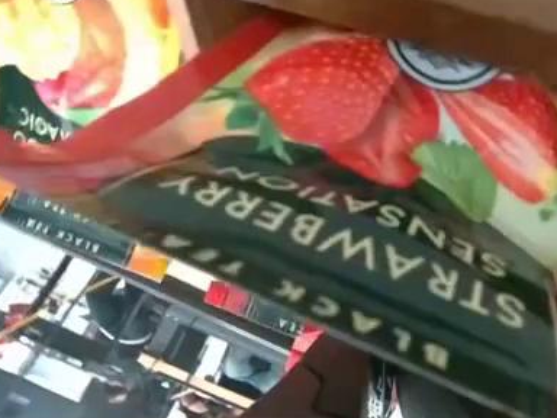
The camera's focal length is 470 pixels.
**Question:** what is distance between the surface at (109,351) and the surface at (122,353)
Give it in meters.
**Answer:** 0.07

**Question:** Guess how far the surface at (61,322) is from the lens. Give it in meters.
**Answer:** 2.83

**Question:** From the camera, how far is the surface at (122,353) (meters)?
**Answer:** 2.75

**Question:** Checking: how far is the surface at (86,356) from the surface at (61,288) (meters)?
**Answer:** 0.56

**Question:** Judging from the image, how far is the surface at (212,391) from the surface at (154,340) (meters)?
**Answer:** 0.54

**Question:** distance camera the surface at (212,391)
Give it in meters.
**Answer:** 2.39

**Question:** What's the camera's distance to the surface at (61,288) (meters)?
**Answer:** 3.09

